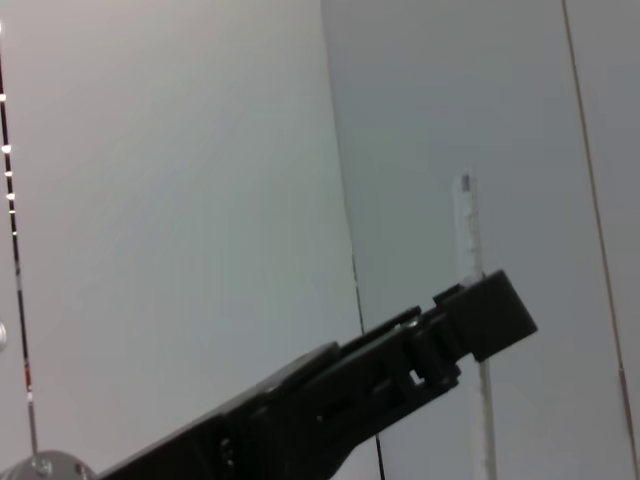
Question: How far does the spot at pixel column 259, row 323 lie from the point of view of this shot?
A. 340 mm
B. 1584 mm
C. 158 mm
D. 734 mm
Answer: D.

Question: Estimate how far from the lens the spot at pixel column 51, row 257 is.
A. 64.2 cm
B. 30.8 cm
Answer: A.

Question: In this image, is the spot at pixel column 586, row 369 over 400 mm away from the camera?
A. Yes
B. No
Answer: A.

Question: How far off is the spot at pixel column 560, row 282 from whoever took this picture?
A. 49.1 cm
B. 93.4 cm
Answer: A.

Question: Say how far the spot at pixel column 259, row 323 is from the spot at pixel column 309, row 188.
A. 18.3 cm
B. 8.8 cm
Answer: A.

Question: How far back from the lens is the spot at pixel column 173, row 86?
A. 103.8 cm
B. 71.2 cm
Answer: B.

